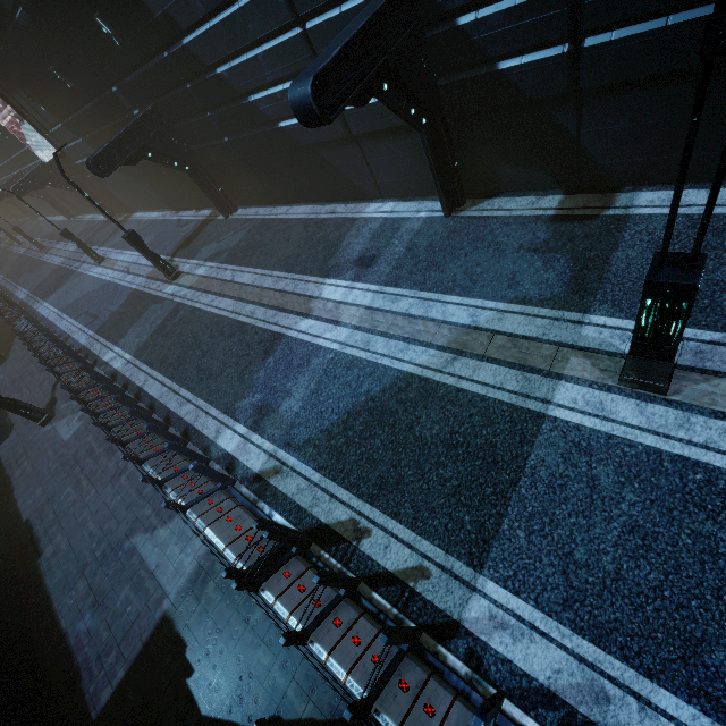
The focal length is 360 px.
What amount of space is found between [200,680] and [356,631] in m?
3.34

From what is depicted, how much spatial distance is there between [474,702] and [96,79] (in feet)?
76.4

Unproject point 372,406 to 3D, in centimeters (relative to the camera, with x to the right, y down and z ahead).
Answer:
(21, 95, 792)

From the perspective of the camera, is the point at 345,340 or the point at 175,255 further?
the point at 175,255

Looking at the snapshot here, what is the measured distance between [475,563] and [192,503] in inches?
225

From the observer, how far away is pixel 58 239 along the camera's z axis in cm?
3322

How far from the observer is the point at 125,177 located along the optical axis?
21891mm

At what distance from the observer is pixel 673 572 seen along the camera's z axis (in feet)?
14.9

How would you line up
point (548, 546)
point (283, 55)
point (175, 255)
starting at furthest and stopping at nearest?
point (175, 255) > point (283, 55) > point (548, 546)

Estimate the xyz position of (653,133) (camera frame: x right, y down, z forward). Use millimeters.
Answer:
(5721, -4516, 7137)

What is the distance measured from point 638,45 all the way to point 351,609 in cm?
1031

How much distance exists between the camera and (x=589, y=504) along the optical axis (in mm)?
5301

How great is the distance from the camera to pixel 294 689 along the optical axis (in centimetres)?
562

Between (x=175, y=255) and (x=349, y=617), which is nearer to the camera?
(x=349, y=617)

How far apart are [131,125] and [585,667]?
19699 mm

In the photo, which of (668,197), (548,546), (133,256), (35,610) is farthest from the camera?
(133,256)

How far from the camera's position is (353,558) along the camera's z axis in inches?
249

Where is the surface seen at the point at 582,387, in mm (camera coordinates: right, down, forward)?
(3793, 421, 6273)

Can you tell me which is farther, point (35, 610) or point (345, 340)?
point (35, 610)

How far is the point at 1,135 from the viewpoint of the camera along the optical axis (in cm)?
2809

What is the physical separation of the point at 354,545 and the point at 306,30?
11580 mm

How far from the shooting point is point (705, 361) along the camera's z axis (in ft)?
18.6

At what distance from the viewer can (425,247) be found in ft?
33.1
